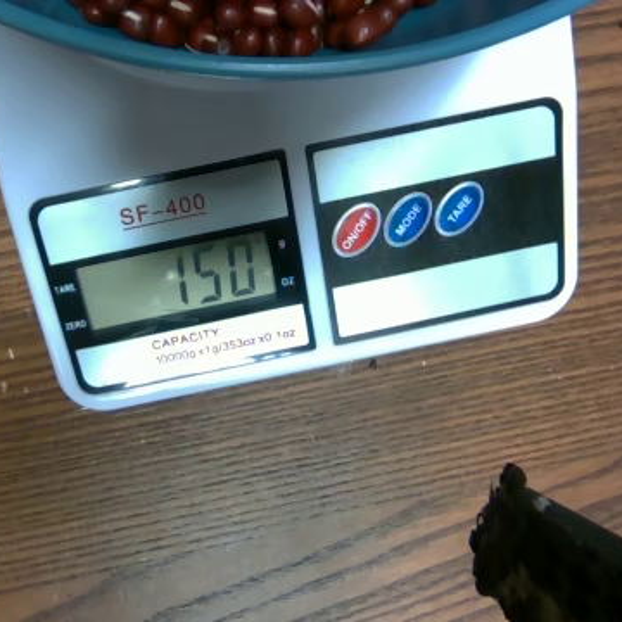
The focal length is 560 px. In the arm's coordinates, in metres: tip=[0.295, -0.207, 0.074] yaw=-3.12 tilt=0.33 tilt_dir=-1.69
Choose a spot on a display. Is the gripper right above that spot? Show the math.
Display: pixel (194, 277)
Going straight down, the gripper lands at: (213, 396)
Offset right in the picture ~ -0.005 m
Offset up in the picture ~ 0.035 m
Picture right, in the arm's axes = (cos(yaw), sin(yaw)) = (cos(-3.12), sin(-3.12)) = (-1.000, -0.022)
Picture up, in the arm's axes = (-sin(yaw), cos(yaw)) = (0.022, -1.000)
Move = offset right * picture right + offset up * picture up = -0.005 * (-1.000, -0.022) + 0.035 * (0.022, -1.000) = (0.006, -0.035) m
Target = tip + move = (0.295, -0.207) + (0.006, -0.035) = (0.301, -0.242) m
Length of the move = sqrt(0.006**2 + (-0.035)**2) = 0.036 m
Lined up (within 0.02 m)? 0.036 >= 0.02, so no
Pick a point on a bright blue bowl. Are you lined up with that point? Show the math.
Bright blue bowl: pixel (431, 42)
Going straight down, the gripper lands at: (213, 396)
Offset right in the picture ~ 0.024 m
Offset up in the picture ~ 0.070 m
Picture right, in the arm's axes = (cos(yaw), sin(yaw)) = (cos(-3.12), sin(-3.12)) = (-1.000, -0.022)
Picture up, in the arm's axes = (-sin(yaw), cos(yaw)) = (0.022, -1.000)
Move = offset right * picture right + offset up * picture up = 0.024 * (-1.000, -0.022) + 0.070 * (0.022, -1.000) = (-0.022, -0.071) m
Target = tip + move = (0.295, -0.207) + (-0.022, -0.071) = (0.273, -0.278) m
Length of the move = sqrt((-0.022)**2 + (-0.071)**2) = 0.074 m
Lined up (within 0.02 m)? 0.074 >= 0.02, so no
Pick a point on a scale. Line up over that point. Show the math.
Scale: pixel (292, 225)
Going straight down, the gripper lands at: (213, 396)
Offset right in the picture ~ 0.021 m
Offset up in the picture ~ 0.050 m
Picture right, in the arm's axes = (cos(yaw), sin(yaw)) = (cos(-3.12), sin(-3.12)) = (-1.000, -0.022)
Picture up, in the arm's axes = (-sin(yaw), cos(yaw)) = (0.022, -1.000)
Move = offset right * picture right + offset up * picture up = 0.021 * (-1.000, -0.022) + 0.050 * (0.022, -1.000) = (-0.020, -0.050) m
Target = tip + move = (0.295, -0.207) + (-0.020, -0.050) = (0.275, -0.257) m
Length of the move = sqrt((-0.020)**2 + (-0.050)**2) = 0.054 m
Already lined up (within 0.02 m)? 0.054 >= 0.02, so no
